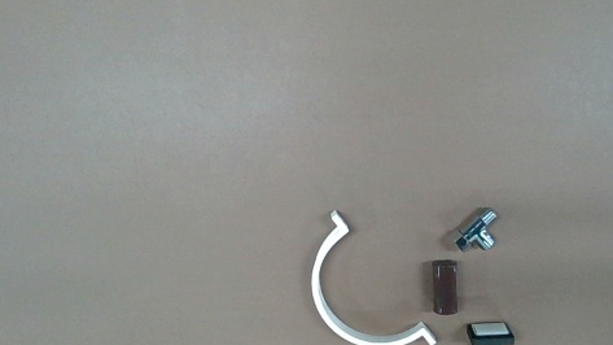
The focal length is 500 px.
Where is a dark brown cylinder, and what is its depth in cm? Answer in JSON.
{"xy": [446, 304], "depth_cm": 59.3}
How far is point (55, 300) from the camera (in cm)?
62.3
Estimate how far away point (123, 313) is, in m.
0.624
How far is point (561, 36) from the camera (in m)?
0.577
